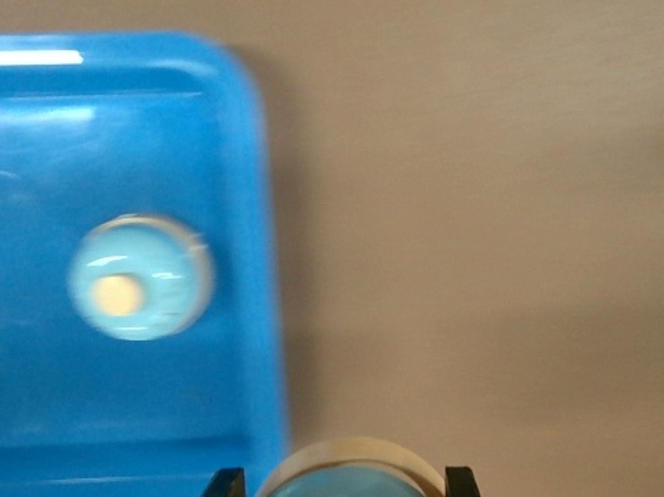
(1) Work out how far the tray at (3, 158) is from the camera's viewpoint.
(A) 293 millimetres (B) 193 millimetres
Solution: (A)
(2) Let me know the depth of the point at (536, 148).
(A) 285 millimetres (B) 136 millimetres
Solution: (A)
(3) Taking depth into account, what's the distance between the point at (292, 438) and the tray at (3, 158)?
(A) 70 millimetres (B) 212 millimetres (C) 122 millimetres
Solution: (B)
